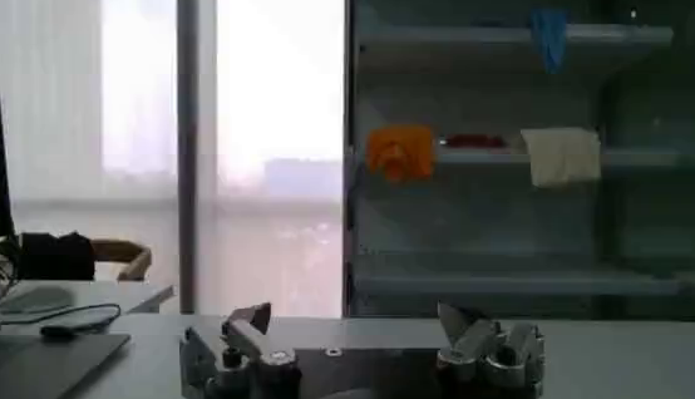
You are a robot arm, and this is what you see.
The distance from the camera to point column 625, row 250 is 1.433 m.
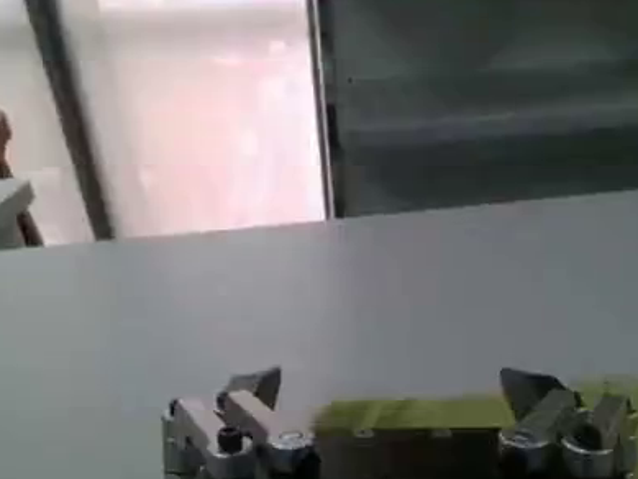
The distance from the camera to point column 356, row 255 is 0.393 m.
